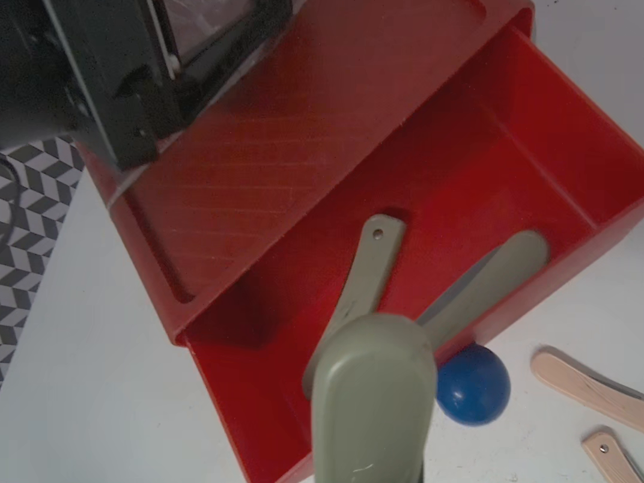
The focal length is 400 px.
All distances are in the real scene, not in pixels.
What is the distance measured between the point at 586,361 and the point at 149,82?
1.111ft

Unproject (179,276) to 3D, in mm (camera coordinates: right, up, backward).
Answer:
(-63, -15, -181)

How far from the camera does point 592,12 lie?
0.404 metres

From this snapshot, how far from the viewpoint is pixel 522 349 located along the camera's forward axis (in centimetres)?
31.8

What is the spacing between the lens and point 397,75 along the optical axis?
16.9 cm

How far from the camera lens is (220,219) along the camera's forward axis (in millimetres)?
182

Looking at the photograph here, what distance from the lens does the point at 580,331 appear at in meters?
0.309

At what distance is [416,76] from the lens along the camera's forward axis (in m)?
0.165

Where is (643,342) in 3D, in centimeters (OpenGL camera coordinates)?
(24.5, -7.2, -29.4)

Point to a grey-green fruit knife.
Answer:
[369, 419]

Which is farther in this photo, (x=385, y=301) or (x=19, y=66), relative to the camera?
(x=385, y=301)

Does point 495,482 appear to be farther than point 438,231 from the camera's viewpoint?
Yes

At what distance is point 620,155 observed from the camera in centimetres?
15.2

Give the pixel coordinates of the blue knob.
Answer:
(471, 386)

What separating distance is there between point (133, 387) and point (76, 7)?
41.0cm

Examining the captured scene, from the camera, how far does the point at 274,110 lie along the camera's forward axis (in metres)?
0.188

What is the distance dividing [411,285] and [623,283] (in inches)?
8.23

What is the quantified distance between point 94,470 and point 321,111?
17.53 inches

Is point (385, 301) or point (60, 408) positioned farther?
point (60, 408)
